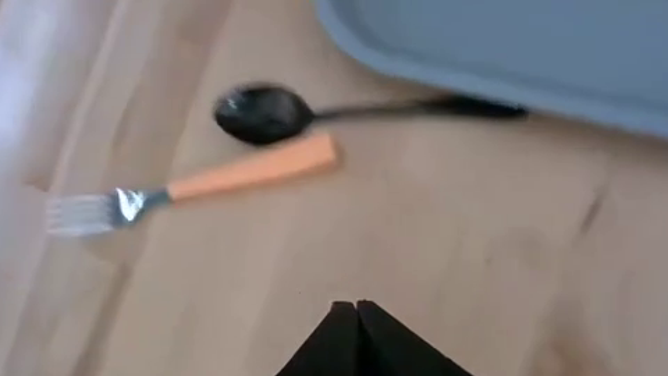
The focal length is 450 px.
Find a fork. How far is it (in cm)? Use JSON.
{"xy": [81, 215], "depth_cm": 30.8}
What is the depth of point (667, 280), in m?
0.21
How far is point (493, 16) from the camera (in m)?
0.24
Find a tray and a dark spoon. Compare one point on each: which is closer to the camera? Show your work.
Tray: pixel (629, 60), depth ≈ 21.9 cm
Dark spoon: pixel (265, 114), depth ≈ 26.5 cm
Compare the depths: 21.9 < 26.5
Closer: tray
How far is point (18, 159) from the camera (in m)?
0.33
